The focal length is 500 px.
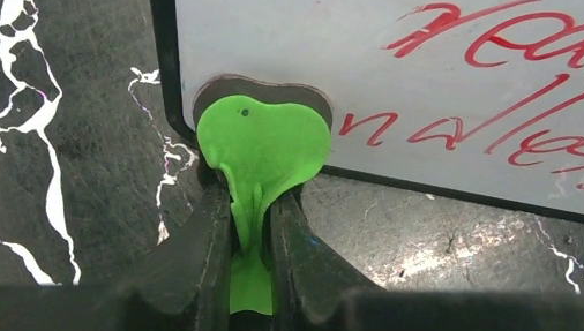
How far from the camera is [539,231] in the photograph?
19.0 centimetres

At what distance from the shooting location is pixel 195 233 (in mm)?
103

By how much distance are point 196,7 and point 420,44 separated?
5.3 centimetres

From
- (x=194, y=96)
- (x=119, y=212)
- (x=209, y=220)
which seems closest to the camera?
(x=209, y=220)

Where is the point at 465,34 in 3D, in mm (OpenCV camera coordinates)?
(39, -30, 115)

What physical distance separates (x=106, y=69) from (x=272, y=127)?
0.089 m

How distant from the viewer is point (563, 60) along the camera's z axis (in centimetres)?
12.1

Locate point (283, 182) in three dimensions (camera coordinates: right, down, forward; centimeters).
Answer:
(-0.2, 0.4, 12.6)

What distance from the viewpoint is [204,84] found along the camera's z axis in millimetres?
135

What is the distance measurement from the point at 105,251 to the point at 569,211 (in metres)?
0.166

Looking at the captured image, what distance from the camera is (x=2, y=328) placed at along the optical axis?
0.102 feet

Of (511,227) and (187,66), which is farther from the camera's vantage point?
(511,227)

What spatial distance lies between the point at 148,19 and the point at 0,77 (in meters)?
0.059

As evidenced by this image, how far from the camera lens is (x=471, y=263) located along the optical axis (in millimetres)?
187

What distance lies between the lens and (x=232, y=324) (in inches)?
6.96

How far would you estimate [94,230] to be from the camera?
17.5 centimetres

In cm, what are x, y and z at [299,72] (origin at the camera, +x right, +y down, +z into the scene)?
(0.2, -2.4, 12.9)

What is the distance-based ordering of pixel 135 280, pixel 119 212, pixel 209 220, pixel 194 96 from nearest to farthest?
pixel 135 280 → pixel 209 220 → pixel 194 96 → pixel 119 212

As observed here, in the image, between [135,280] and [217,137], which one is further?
[217,137]

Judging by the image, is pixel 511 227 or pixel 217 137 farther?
pixel 511 227

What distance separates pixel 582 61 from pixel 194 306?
108mm

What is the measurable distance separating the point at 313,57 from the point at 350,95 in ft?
0.058

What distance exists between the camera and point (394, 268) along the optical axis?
0.184 metres
